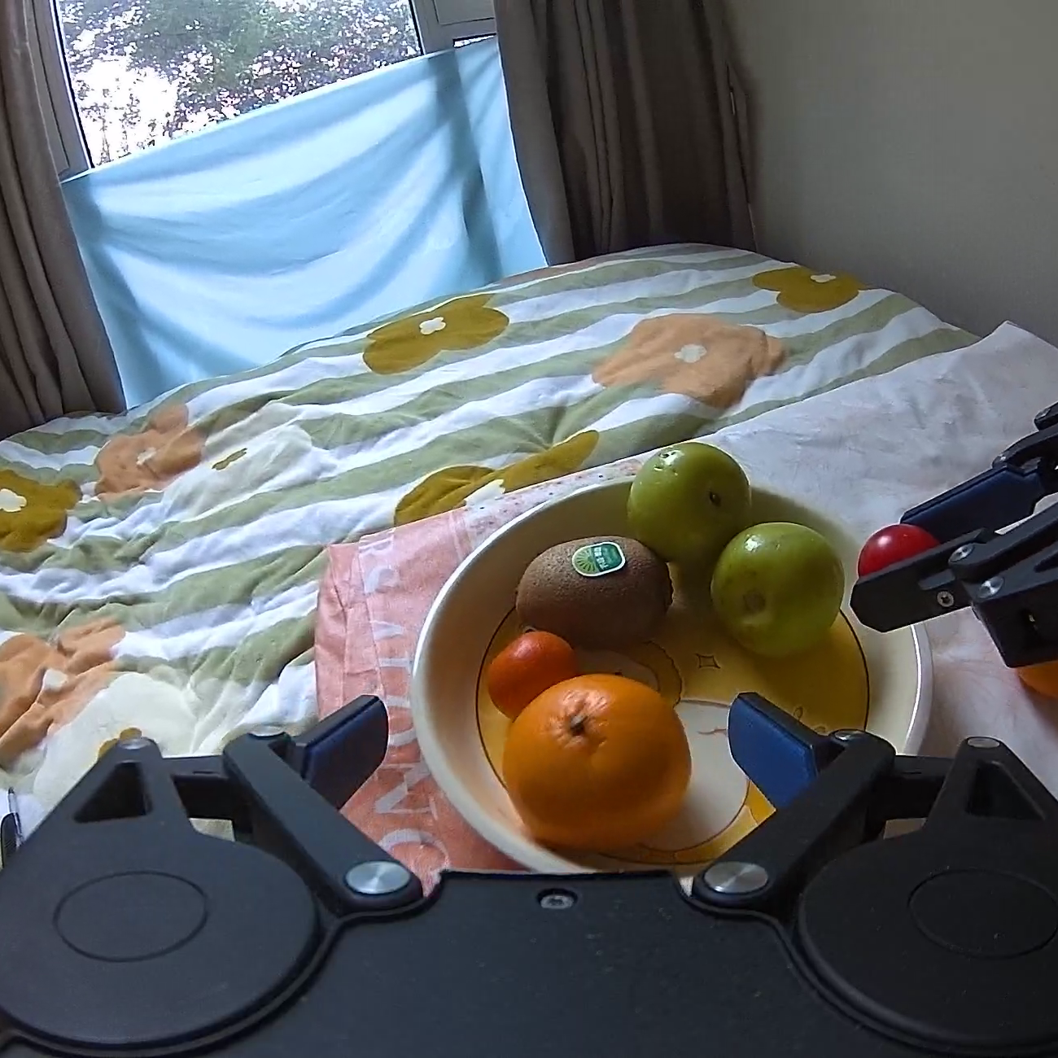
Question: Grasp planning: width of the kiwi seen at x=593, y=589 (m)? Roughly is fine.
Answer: I'd estimate 0.06 meters.

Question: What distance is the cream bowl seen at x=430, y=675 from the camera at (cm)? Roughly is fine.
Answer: Roughly 22 centimeters.

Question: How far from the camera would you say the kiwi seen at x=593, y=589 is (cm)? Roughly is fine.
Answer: 24 centimeters.

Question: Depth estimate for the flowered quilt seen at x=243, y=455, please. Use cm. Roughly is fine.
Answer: Looks like 83 centimeters.

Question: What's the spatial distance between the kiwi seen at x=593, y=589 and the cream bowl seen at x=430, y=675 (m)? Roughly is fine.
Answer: Around 0.07 meters.

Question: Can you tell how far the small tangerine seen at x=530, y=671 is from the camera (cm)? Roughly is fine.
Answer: That's 22 centimeters.

